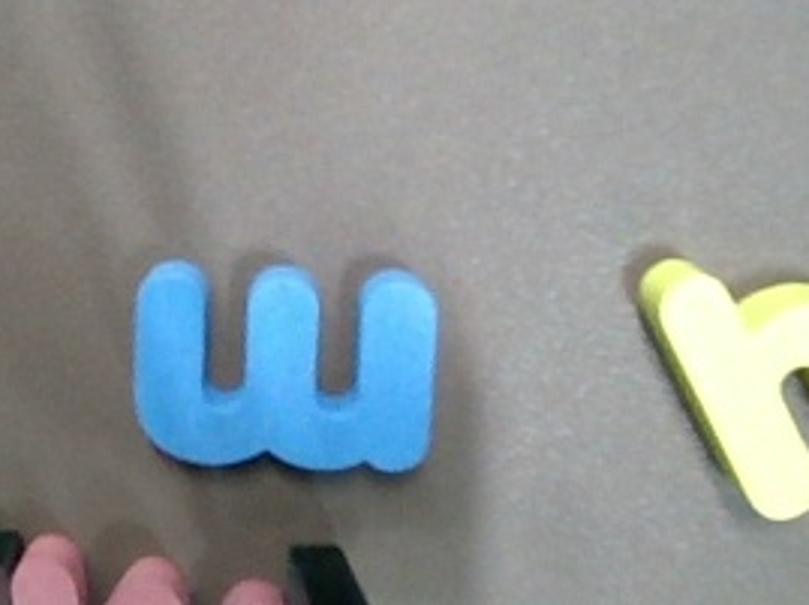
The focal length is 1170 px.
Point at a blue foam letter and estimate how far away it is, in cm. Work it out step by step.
Location: (278, 416)
Endpoints: (279, 460), (289, 267)
Apparent size = √((289 − 279)² + (460 − 267)²) = 193 px
True size ≈ 2.4 cm
Distance = focal length × true size / apparent size = 1170 × 2.4 / 193 = 14.5 cm
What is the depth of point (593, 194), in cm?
14.4
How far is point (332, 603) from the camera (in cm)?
14.0
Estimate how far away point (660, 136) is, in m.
0.142
